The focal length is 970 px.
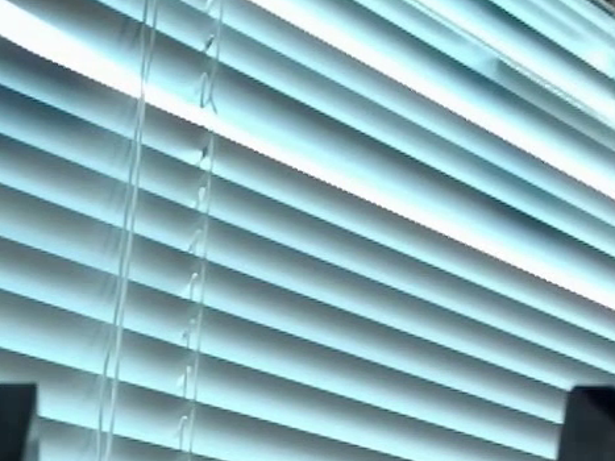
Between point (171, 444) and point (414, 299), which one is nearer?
point (171, 444)

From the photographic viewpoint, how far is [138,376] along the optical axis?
1.290 ft

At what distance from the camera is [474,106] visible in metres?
0.608

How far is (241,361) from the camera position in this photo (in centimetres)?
43.4

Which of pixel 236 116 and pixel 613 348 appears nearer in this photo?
pixel 236 116

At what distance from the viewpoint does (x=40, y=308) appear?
37.0 cm

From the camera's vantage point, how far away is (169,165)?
43.8 centimetres

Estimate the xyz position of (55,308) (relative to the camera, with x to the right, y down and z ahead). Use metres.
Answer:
(-0.100, 0.031, 0.375)

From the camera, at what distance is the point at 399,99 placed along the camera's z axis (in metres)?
0.562

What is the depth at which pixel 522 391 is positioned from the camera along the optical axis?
22.41 inches

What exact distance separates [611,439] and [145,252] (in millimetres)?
286

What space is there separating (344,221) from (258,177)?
57 millimetres

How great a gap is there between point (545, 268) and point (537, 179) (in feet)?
0.185

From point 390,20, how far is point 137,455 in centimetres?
30.5

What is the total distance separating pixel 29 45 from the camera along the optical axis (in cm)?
40.5

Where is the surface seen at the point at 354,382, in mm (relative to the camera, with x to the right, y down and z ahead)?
(22, 74, 480)

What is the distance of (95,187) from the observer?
0.407 m

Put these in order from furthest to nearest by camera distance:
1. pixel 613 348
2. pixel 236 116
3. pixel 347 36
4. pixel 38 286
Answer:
pixel 613 348
pixel 347 36
pixel 236 116
pixel 38 286

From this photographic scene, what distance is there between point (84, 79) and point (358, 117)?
0.552ft

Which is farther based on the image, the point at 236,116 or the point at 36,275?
the point at 236,116

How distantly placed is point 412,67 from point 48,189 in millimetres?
259

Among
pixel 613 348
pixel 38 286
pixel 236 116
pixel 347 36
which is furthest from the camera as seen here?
pixel 613 348

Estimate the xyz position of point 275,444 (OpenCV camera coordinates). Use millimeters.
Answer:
(-14, 97, 436)
